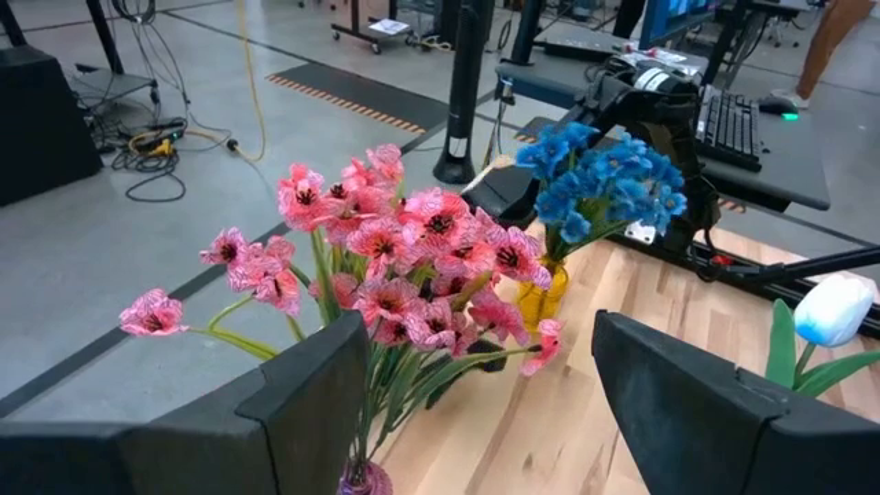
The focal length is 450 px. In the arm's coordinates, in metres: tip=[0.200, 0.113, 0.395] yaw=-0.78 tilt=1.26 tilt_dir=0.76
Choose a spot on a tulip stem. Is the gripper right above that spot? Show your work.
Tulip stem: at (811, 345)
Going straight down, the gripper lands: below the picture
Offset right in the picture ≈ 0.247 m
Offset up in the picture ≈ 0.120 m
Picture right, in the arm's axes = (cos(yaw), sin(yaw)) = (cos(-0.78), sin(-0.78)) = (0.711, -0.703)
Picture up, in the arm's axes = (-sin(yaw), cos(yaw)) = (0.703, 0.711)
Move = offset right × picture right + offset up × picture up = 0.247 × (0.711, -0.703) + 0.120 × (0.703, 0.711) = (0.260, -0.088) m
Target = tip + move = (0.200, 0.113) + (0.260, -0.088) = (0.460, 0.025) m
Distance to move = √(0.260² + (-0.088)²) = 0.274 m
Lined up (within 0.02 m)? 0.274 ≥ 0.02, so no
